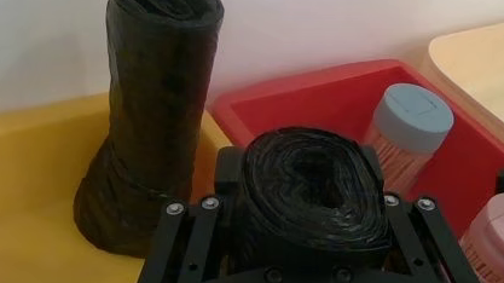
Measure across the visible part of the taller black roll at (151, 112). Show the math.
Actual size ~ 4.4 cm
Edges: (109, 105), (200, 122)
Size in pixels = sqrt((200 - 109)**2 + (122 - 105)**2) = 93 px
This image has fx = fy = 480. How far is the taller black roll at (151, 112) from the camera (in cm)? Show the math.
Distance from the camera = focal length * actual size / size in pixels = 480 * 4.4 / 93 = 22.7 cm
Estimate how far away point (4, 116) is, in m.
0.246
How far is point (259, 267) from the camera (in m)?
0.138
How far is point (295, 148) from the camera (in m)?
0.159
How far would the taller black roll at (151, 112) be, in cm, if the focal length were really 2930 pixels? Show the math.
Distance from the camera = focal length * actual size / size in pixels = 2930 * 4.4 / 93 = 138.6 cm
